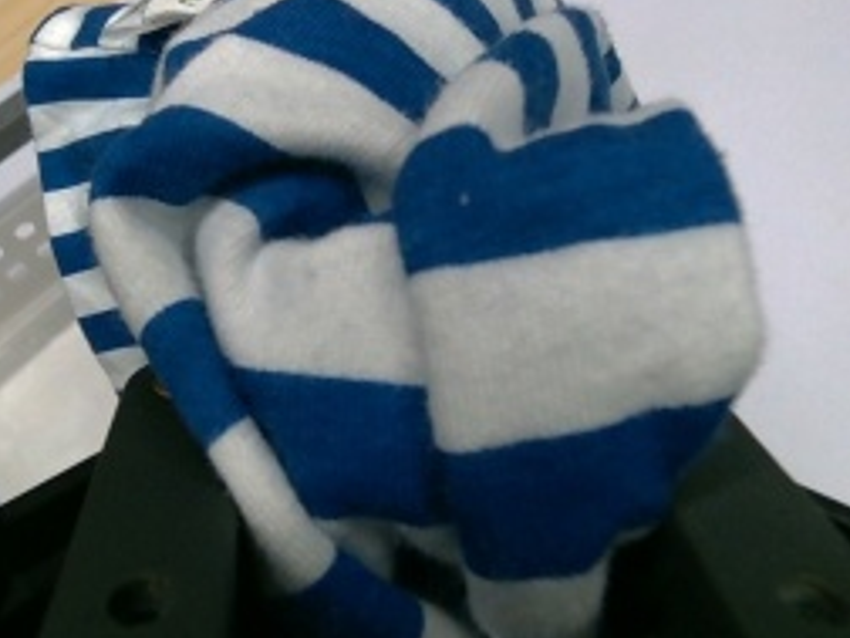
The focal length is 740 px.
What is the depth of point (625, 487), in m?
0.057
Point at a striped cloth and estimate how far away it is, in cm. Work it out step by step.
Location: (406, 241)
Endpoints: (166, 382), (733, 196)
Span in pixels = √((733 − 166)² + (382 − 196)²) = 597 px
Physical span ≈ 4.9 cm
Distance = focal length × physical span ÷ span in pixels = 740 × 4.9 ÷ 597 = 6.1 cm
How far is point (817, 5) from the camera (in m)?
0.300
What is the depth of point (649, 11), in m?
0.316
